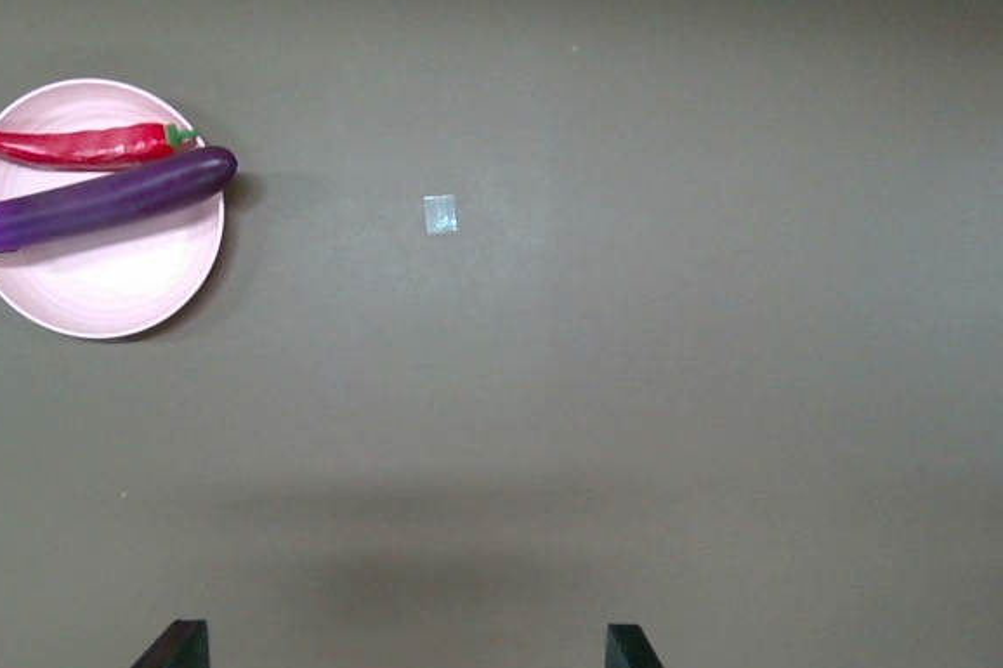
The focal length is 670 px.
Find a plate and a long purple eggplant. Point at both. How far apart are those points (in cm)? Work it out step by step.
Plate: at (110, 283), depth ≈ 54.3 cm
Long purple eggplant: at (157, 188), depth ≈ 48.8 cm
Difference in the image plane ≈ 8.8 cm
Depth difference = 54.3 − 48.8 = 5.5 cm
Total distance = √(difference in the image plane² + depth difference²) = √(8.8² + 5.5²) = 10.4 cm
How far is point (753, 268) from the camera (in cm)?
56.4
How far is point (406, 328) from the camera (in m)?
0.559
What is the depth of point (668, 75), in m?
0.550
